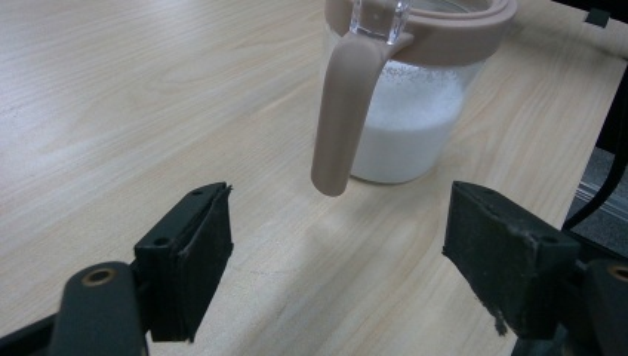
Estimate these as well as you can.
### Point to the jar, then give the depth in inches.
(413, 126), 6.0 inches

